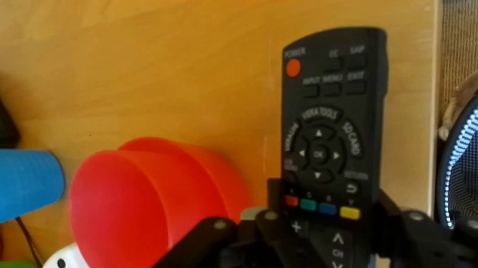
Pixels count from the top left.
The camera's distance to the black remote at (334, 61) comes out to 131 mm.
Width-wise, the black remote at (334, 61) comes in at 44 mm.
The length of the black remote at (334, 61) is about 76 mm.
